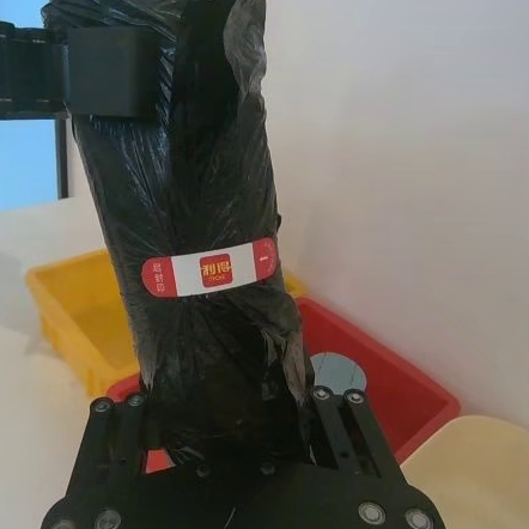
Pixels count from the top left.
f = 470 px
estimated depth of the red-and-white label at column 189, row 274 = 4.6 in
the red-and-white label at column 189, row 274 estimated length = 1.4 in
